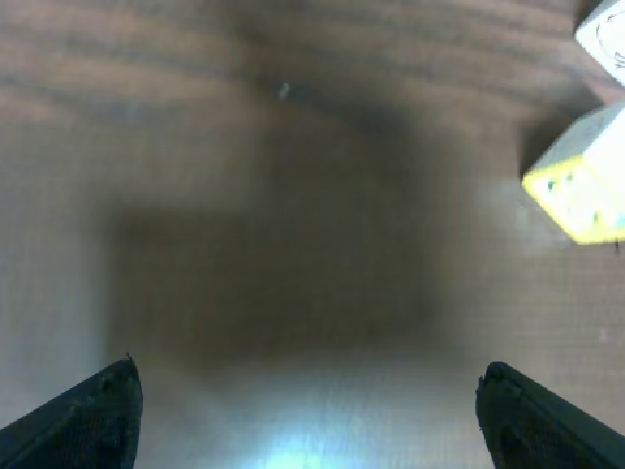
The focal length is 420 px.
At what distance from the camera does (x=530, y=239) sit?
14.3 centimetres

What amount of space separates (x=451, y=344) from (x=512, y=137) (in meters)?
0.074

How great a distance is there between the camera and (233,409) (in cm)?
12.5

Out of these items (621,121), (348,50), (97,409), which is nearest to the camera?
(97,409)

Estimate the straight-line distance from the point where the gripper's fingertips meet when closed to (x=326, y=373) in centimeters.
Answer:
3.6

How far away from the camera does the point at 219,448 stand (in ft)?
0.405

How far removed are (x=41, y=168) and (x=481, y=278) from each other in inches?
5.58

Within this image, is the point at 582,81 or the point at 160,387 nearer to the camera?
the point at 160,387

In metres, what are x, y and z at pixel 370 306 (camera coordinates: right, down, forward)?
(0.018, 0.023, 0.134)

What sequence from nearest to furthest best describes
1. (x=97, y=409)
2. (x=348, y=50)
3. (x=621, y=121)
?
(x=97, y=409), (x=621, y=121), (x=348, y=50)

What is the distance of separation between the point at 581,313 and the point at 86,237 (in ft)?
0.530

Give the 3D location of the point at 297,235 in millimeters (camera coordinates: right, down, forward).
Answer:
(-5, 0, 133)

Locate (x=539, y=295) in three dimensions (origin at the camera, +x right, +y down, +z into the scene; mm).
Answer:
(76, 20, 142)

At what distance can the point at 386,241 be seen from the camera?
0.136 metres

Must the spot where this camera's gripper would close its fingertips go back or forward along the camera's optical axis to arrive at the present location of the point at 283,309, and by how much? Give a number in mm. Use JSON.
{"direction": "forward", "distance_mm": 35}

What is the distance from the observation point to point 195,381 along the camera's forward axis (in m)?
0.124

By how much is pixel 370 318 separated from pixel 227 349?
0.045m

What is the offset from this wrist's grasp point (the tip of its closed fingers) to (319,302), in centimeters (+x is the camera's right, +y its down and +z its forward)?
(0.4, -1.3, 3.7)

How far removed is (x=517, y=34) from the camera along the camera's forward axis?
151mm

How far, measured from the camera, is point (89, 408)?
0.241 feet

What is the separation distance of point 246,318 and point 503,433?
2.93 inches

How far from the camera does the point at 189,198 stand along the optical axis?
0.426 feet

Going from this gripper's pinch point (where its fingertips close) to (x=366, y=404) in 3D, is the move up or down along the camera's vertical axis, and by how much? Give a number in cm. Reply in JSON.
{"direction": "down", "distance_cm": 1.9}

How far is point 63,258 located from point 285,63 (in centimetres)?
9.2

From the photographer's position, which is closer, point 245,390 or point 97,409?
point 97,409

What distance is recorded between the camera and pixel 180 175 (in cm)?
13.0
